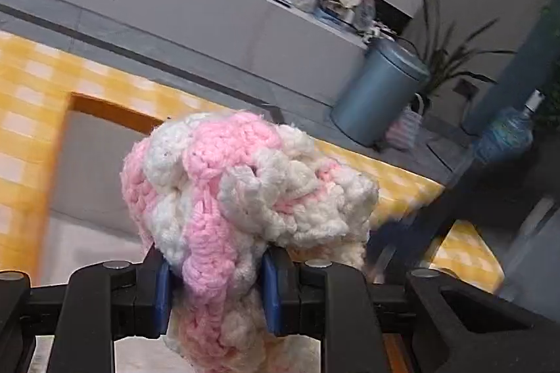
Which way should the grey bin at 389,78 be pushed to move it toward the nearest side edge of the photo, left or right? right
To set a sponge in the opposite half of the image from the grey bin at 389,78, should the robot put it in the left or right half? left
